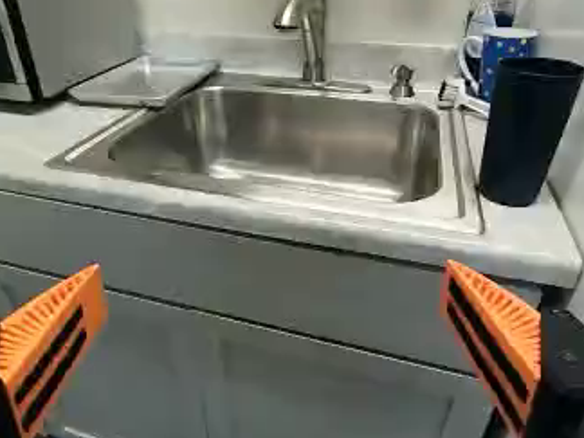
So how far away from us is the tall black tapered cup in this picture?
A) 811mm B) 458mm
B)
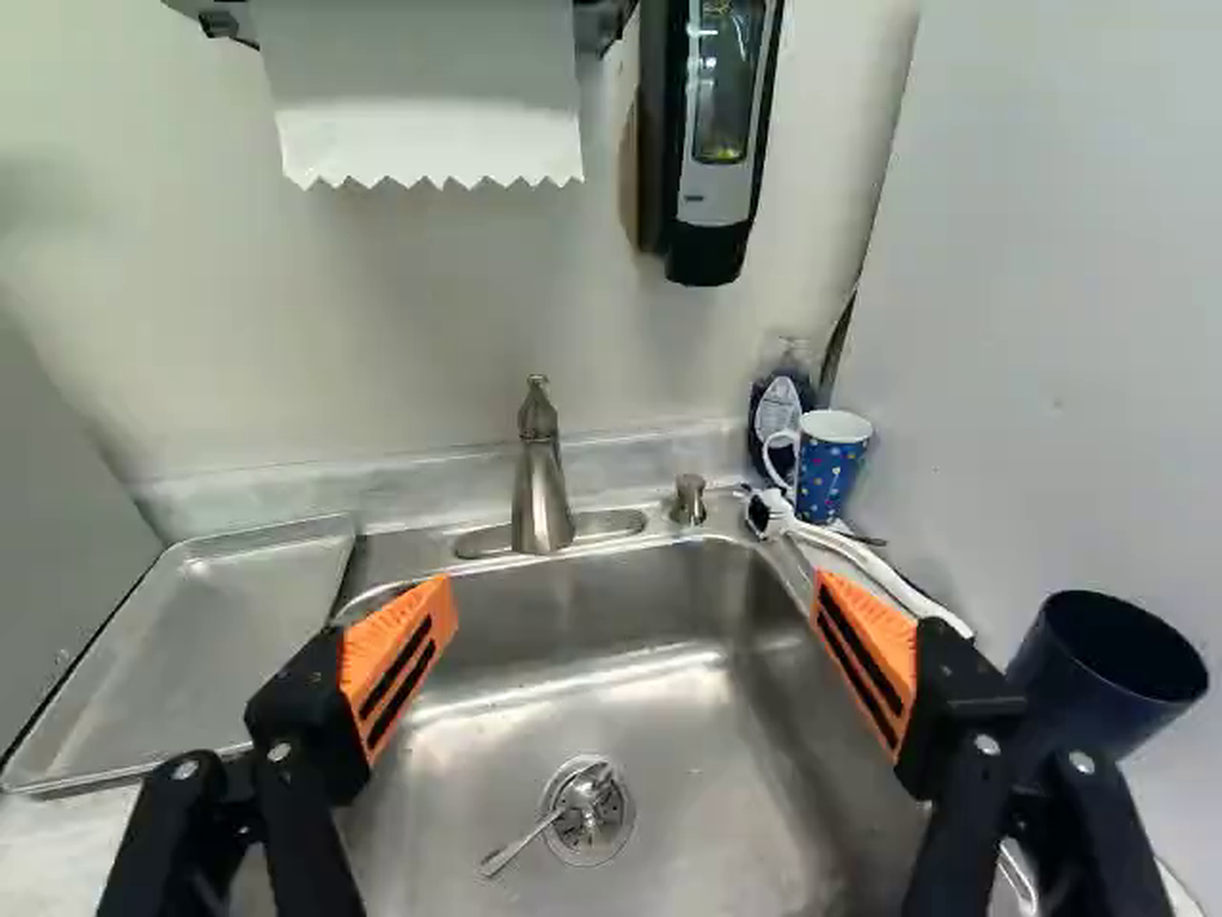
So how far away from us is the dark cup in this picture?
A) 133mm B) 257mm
B)
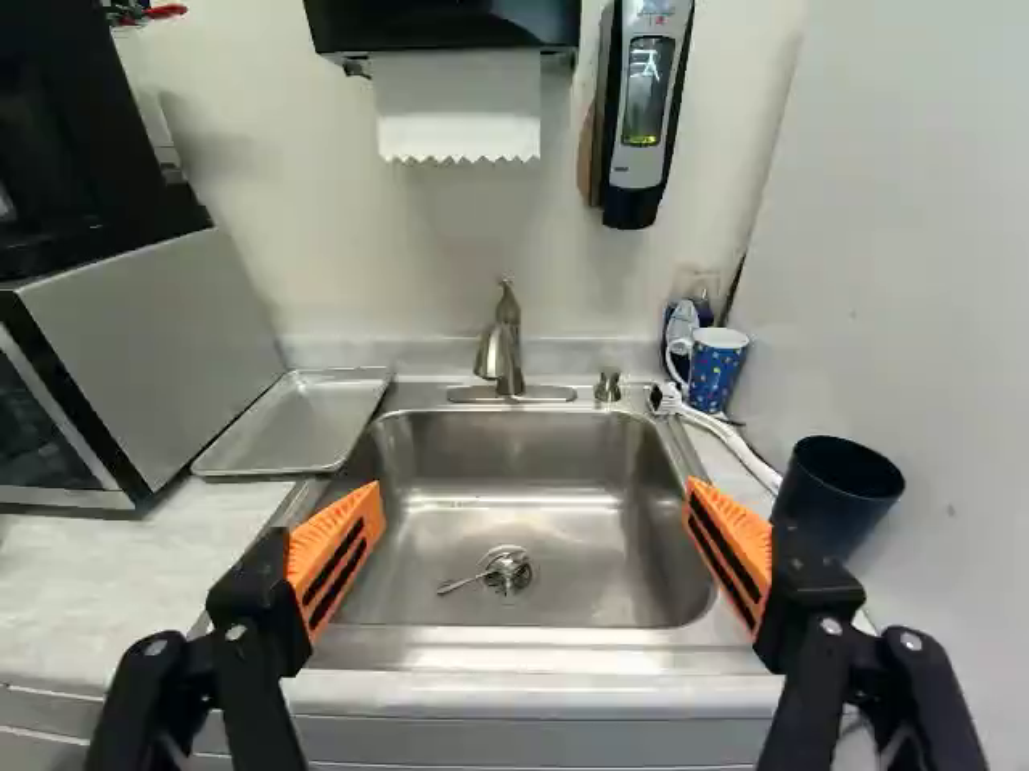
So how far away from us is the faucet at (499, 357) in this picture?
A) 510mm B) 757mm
A)
